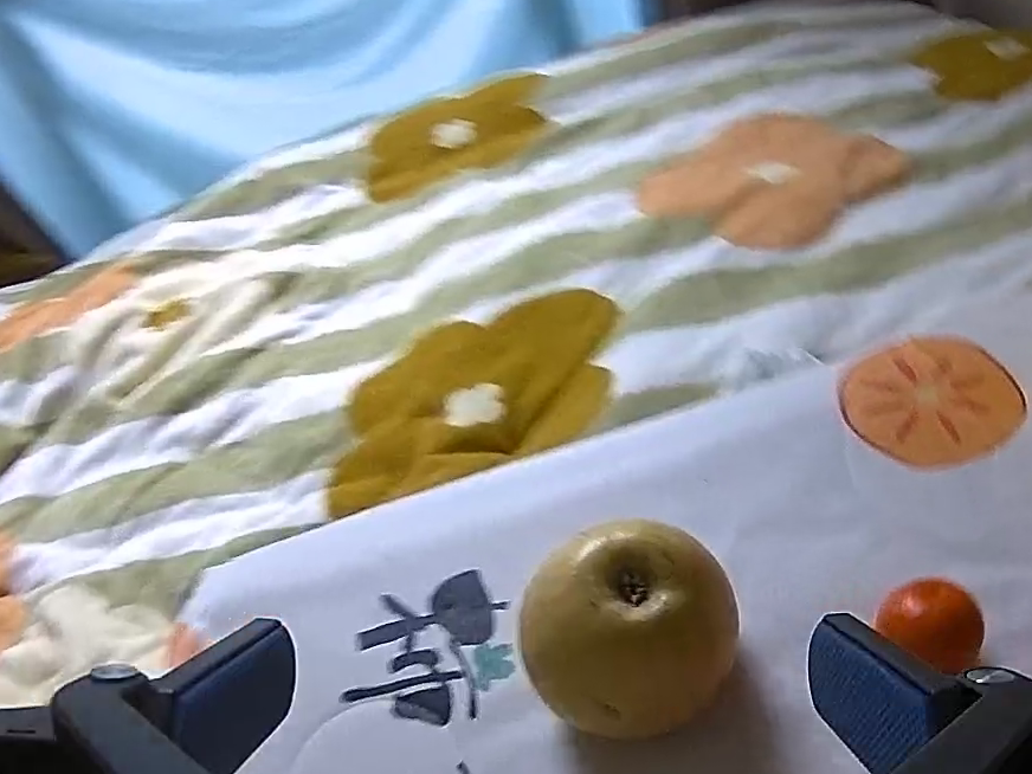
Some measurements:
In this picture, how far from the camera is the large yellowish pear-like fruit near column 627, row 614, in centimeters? About 26.1cm
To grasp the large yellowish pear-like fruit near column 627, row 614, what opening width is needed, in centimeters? About 7.0cm
